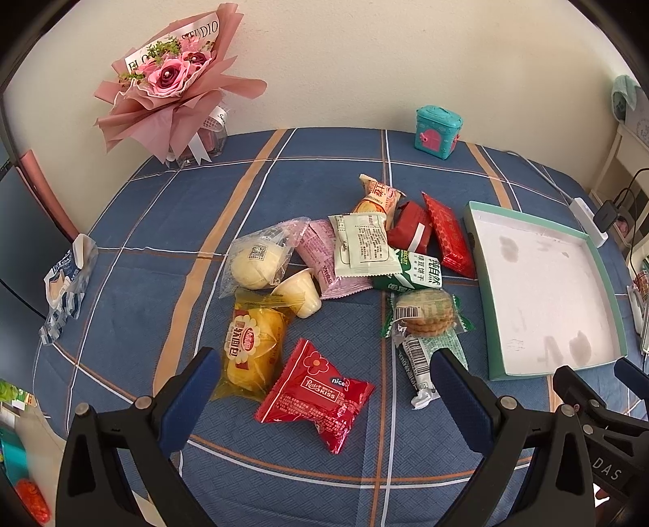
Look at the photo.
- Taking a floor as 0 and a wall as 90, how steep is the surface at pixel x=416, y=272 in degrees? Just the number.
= 6
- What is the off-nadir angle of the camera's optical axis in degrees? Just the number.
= 36
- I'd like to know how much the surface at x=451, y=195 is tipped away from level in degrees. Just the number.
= 0
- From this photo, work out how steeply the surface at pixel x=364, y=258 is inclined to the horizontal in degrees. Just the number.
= 34
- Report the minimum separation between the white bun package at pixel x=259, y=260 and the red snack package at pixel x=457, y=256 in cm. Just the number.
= 14.2
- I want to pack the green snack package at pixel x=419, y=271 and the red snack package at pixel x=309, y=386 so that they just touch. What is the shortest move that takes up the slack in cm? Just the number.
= 9.0
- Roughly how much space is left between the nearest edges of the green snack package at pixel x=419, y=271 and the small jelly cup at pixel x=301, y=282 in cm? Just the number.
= 5.7
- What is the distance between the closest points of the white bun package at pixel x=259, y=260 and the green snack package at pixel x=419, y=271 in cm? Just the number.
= 7.9
